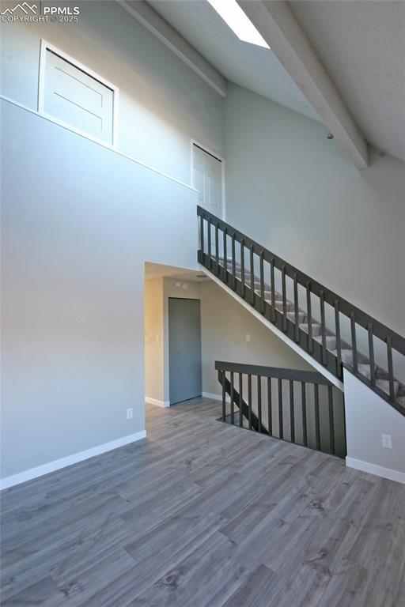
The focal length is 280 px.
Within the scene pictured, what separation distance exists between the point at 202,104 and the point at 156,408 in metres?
5.88

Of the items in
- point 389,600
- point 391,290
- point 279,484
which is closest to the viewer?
point 389,600

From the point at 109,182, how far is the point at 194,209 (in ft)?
5.34

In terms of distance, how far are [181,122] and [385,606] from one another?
6.25 m

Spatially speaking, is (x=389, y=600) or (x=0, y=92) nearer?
(x=389, y=600)

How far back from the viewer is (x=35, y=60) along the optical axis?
3.28m

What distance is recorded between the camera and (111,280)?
3.47m

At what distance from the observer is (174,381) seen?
17.3 feet

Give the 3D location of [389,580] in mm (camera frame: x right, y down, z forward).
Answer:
(1093, 1620, 1648)

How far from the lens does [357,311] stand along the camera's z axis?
9.79 feet

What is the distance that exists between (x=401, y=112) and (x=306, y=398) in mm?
4051

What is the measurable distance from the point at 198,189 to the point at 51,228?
3268mm

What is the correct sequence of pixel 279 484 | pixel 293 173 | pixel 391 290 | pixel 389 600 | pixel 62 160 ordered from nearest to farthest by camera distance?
1. pixel 389 600
2. pixel 279 484
3. pixel 62 160
4. pixel 391 290
5. pixel 293 173

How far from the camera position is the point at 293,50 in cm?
205

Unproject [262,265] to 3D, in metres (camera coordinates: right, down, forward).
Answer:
(0.80, -0.50, 3.76)

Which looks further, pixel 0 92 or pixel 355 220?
pixel 355 220

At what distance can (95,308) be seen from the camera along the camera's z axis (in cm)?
331

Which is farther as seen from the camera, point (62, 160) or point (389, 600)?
point (62, 160)

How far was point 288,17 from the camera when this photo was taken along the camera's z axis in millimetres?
1979

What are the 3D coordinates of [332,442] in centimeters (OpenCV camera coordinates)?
(146, 157, 317)

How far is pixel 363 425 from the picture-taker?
112 inches

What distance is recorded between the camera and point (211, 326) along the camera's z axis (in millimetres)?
5871

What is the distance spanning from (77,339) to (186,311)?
2.77 m
